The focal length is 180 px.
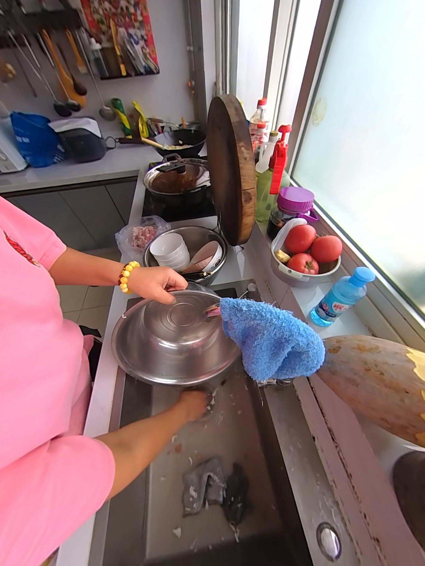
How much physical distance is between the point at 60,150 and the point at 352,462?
2.339 metres

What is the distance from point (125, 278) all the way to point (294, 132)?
2.353 feet

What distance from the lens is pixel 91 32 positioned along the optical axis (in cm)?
120.9

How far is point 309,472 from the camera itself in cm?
36.0

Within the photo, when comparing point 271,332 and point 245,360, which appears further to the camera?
point 245,360

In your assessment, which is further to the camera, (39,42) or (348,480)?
(39,42)

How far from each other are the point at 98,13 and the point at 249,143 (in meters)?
1.905

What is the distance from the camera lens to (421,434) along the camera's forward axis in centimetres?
22.7

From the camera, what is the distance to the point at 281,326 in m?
0.214

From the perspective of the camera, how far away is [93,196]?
1.487m

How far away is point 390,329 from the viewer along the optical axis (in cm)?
37.0

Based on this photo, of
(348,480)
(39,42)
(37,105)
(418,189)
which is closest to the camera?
(348,480)

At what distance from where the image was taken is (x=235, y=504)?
0.441m

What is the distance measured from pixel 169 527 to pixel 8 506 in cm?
50.5

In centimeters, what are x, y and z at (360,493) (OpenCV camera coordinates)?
(27.6, 39.3, 33.6)

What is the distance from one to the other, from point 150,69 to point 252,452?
7.410 ft

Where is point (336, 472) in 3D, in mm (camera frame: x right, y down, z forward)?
(246, 376, 356)

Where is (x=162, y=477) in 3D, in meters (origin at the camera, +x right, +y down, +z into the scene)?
(-0.136, 0.527, 0.487)

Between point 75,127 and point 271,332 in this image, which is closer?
point 271,332

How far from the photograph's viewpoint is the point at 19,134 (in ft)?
4.295

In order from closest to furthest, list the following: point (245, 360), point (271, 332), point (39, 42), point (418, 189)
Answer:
point (271, 332), point (245, 360), point (418, 189), point (39, 42)

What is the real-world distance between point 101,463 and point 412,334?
0.555 m

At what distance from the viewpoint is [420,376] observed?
0.774 feet
